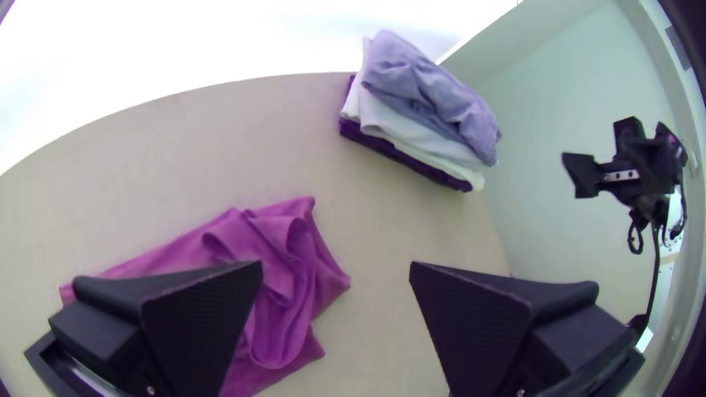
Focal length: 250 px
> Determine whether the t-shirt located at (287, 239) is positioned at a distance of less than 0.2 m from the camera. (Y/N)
N
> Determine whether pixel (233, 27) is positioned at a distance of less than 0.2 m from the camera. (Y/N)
N
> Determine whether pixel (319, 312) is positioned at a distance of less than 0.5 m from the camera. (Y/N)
Y
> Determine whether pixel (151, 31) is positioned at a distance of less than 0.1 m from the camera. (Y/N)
N
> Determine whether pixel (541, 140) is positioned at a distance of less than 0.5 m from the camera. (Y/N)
N
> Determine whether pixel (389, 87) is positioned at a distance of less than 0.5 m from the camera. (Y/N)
Y
